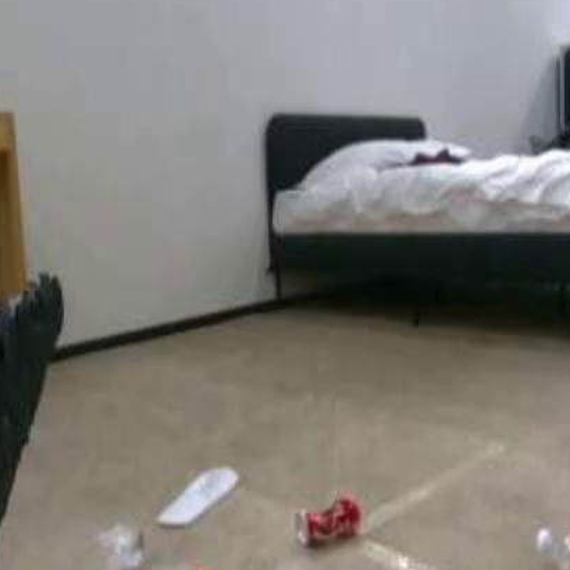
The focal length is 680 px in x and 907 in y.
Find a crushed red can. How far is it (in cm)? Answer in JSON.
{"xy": [338, 522], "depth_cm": 129.2}
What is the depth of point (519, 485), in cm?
145.0
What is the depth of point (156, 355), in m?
2.970
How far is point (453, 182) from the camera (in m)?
2.913
